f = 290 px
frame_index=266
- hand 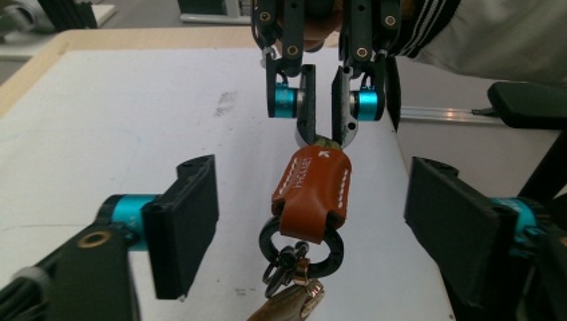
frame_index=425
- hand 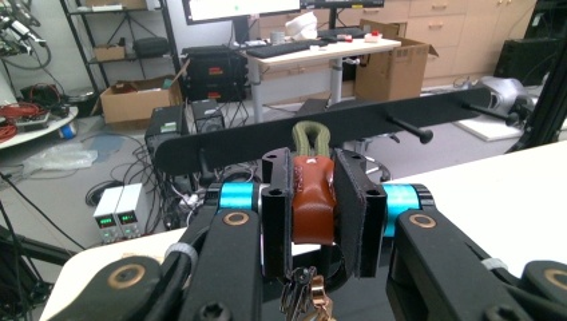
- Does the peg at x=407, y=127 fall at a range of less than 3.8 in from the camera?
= Nope.
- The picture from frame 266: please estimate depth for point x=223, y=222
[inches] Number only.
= 11
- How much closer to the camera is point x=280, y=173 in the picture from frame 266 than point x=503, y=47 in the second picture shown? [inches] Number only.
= 94
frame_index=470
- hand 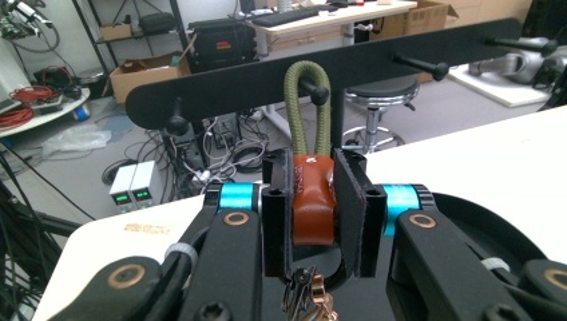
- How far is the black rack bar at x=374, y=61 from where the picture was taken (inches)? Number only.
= 7
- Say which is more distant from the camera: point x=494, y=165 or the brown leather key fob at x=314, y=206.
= point x=494, y=165
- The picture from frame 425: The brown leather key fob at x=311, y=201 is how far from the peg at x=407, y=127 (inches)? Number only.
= 5
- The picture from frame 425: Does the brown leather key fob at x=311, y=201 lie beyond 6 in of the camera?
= Nope.
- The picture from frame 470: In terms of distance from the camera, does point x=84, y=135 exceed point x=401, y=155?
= Yep.
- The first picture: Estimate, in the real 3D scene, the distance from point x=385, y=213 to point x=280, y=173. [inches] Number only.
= 4
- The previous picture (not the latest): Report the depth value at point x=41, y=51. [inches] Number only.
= 94
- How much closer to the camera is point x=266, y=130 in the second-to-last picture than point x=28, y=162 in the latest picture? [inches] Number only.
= 64
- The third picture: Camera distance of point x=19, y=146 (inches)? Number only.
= 78
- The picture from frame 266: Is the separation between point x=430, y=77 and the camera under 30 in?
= Nope.
